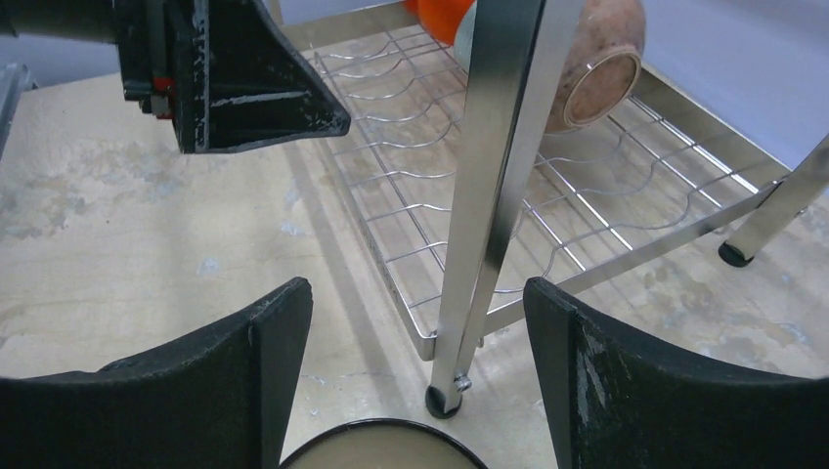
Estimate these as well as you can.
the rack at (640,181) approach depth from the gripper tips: 8 inches.
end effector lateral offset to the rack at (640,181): 8 inches to the right.
